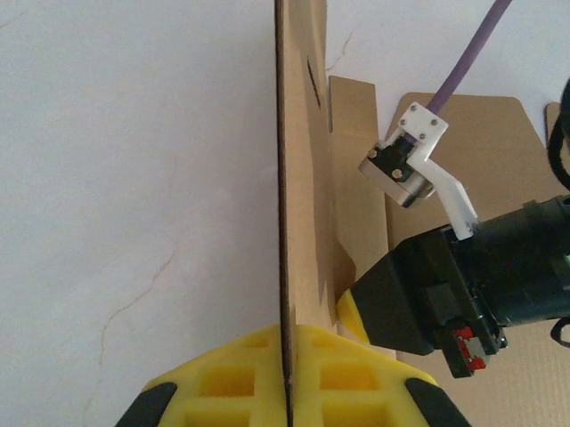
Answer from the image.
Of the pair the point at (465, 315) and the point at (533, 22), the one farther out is the point at (533, 22).
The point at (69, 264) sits 23.9 centimeters from the camera.
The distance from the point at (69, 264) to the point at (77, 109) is 11.2 centimeters.
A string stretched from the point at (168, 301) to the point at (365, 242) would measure 15.1 centimeters.
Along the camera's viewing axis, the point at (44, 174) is 24.4 centimeters out.
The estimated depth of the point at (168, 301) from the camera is 24.5 centimeters.
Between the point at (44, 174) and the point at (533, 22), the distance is 44.6 centimeters.
